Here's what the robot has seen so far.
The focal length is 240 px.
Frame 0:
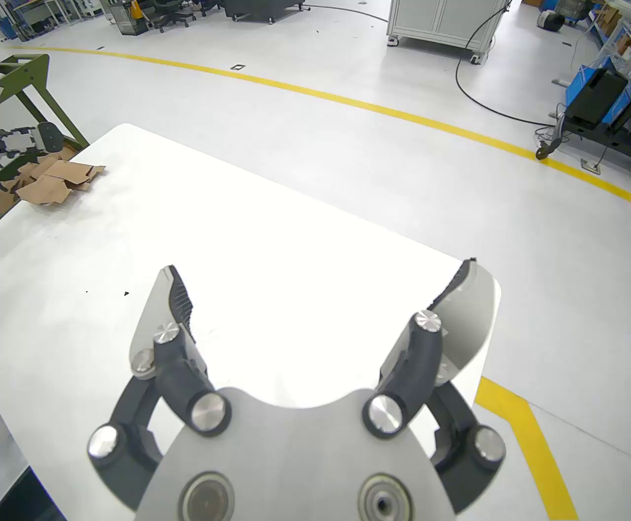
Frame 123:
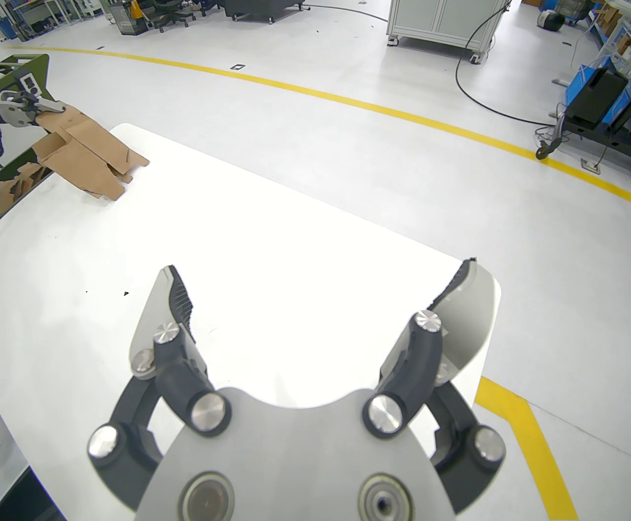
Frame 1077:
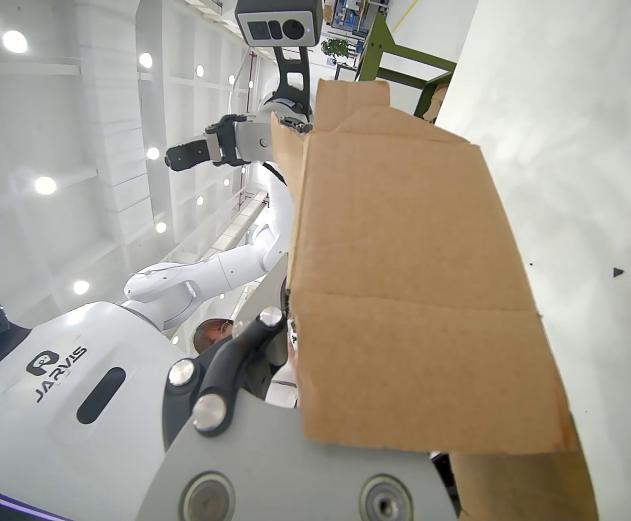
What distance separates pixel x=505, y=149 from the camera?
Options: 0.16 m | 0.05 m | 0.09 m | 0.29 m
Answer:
0.29 m
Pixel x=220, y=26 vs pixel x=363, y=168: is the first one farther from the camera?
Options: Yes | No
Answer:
Yes
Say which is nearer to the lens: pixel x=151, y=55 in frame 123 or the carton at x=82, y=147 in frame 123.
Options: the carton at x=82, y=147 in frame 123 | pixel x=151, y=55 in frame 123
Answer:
the carton at x=82, y=147 in frame 123
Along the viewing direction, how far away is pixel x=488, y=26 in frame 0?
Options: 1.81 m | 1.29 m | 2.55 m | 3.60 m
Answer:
1.81 m
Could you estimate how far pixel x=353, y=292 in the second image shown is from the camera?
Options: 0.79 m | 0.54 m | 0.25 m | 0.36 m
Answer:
0.36 m
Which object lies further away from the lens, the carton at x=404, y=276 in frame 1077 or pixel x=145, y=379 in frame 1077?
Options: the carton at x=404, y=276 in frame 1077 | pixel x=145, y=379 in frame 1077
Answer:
pixel x=145, y=379 in frame 1077
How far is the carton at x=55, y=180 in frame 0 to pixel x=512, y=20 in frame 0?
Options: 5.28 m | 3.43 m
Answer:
5.28 m
